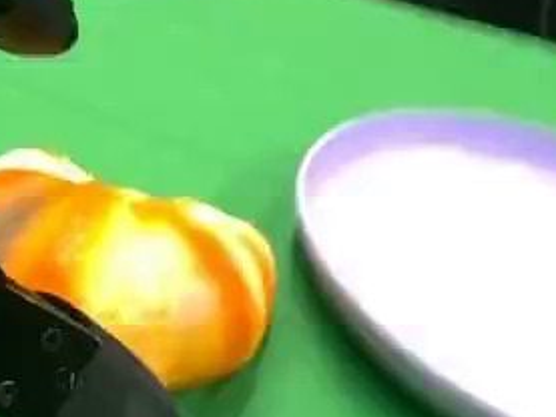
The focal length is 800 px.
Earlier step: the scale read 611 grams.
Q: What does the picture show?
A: A blurry close-up shows a shiny orange and yellow bread-like object beside a pale, purple-tinted dish on a green surface, with dark gripper parts at the left edge.
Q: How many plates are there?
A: There is one plate.
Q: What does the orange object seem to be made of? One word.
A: Bread
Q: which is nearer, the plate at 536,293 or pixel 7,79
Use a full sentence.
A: Looking at the plate at 536,293 and pixel 7,79, the camera sits closer to the plate at 536,293.
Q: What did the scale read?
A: The scale read 611 grams.
